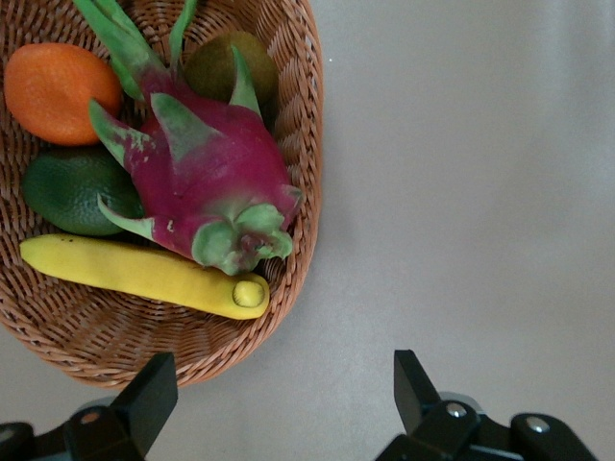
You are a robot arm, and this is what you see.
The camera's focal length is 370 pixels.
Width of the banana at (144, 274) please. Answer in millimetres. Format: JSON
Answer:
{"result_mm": 34}
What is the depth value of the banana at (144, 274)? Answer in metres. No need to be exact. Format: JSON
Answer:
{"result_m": 0.26}
